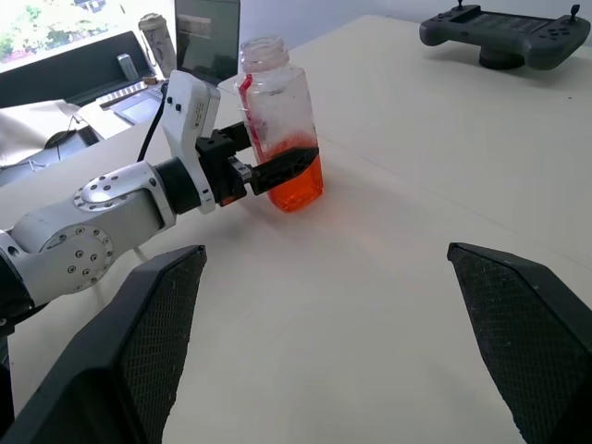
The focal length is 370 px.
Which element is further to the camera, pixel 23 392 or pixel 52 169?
pixel 52 169

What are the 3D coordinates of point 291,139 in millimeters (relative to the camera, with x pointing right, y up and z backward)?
(-1, 75, -329)

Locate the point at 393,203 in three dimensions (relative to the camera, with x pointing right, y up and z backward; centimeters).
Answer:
(9.9, 1.8, -35.8)

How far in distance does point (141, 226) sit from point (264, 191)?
0.359ft

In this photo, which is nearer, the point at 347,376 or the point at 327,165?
the point at 347,376

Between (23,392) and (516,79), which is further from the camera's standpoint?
(516,79)

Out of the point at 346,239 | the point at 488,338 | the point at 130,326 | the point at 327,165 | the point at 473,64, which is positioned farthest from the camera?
the point at 473,64

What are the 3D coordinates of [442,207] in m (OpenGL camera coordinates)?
(0.140, 0.013, -0.341)

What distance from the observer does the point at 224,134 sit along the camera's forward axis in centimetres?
34.4

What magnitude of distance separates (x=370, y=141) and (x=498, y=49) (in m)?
0.23

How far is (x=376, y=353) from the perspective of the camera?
249mm

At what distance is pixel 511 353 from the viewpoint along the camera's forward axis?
0.07 metres

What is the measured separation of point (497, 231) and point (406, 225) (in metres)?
0.07

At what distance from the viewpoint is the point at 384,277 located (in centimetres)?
29.5

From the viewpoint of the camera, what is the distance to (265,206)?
1.269 ft

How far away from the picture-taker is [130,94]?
1.11 m

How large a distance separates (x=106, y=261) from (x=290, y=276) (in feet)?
0.49

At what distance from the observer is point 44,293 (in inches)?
10.40

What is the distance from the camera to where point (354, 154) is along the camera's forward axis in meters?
0.43

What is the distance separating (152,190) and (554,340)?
0.29 meters

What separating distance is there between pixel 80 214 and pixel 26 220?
1.55 inches

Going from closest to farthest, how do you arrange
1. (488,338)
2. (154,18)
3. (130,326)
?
(130,326) < (488,338) < (154,18)

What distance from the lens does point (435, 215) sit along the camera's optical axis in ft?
1.10
